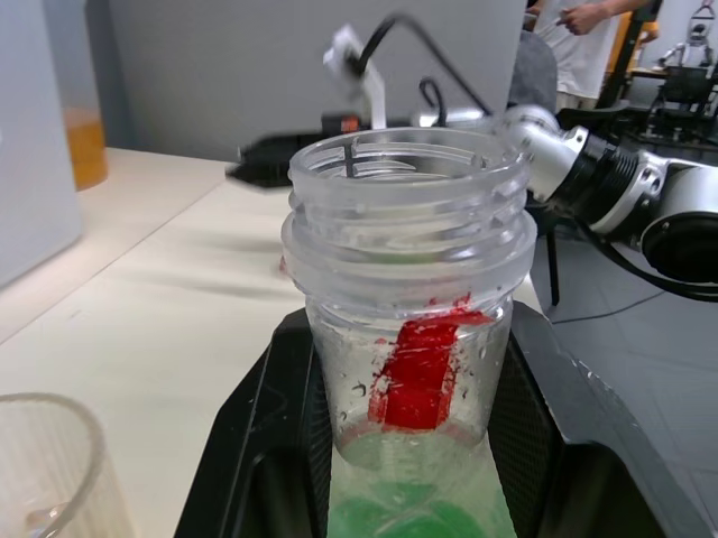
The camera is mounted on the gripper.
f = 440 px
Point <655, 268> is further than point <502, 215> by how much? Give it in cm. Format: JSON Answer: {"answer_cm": 24.7}
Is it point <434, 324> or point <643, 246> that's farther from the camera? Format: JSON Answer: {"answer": "point <643, 246>"}
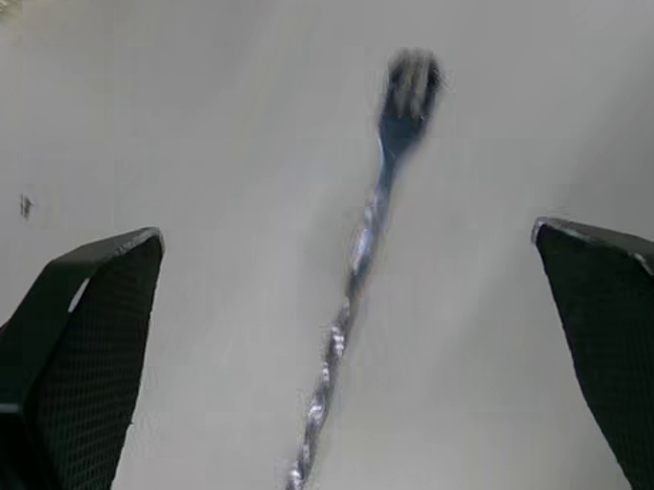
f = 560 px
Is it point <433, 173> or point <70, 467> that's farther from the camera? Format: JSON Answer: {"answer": "point <433, 173>"}
